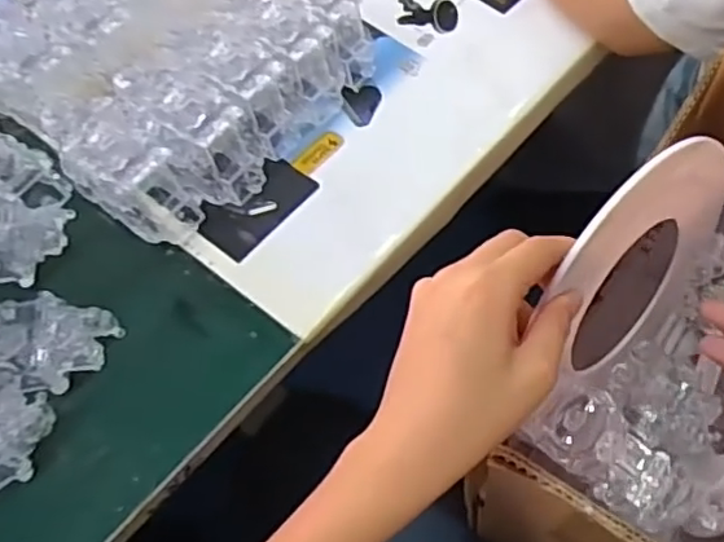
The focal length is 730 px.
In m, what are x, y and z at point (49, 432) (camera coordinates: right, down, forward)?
(-0.171, 0.092, 0.477)

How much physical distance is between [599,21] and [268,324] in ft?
1.153

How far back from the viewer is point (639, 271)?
1.809ft

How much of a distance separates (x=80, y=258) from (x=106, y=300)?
0.123 feet

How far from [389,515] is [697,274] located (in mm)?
254

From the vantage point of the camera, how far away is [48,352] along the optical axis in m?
0.474

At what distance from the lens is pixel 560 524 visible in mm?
401

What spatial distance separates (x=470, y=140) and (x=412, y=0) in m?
0.149

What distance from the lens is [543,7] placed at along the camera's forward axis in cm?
58.9

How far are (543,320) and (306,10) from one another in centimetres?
28.5

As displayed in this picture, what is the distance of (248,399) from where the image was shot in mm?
477

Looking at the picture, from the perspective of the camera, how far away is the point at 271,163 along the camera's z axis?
53.7 centimetres

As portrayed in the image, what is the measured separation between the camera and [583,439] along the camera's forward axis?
0.346 meters

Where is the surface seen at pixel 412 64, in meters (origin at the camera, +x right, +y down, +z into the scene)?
(0.043, -0.164, 0.578)

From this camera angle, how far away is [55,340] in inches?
18.63

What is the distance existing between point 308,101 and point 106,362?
21.5 cm

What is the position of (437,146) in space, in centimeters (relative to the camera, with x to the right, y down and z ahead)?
(5.8, -9.2, 53.8)

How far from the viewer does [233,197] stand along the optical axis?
52.3 cm
